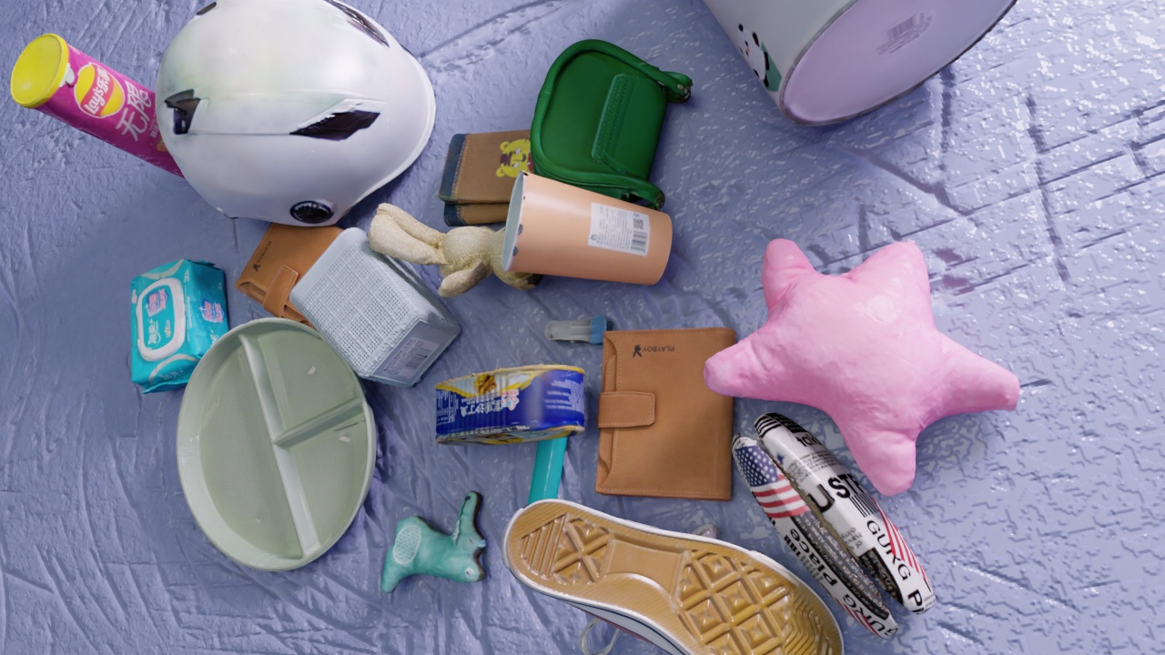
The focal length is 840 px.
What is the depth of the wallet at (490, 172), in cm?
75.5
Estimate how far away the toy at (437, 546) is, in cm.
69.6
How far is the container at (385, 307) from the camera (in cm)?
73.9
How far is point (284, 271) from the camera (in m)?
0.808
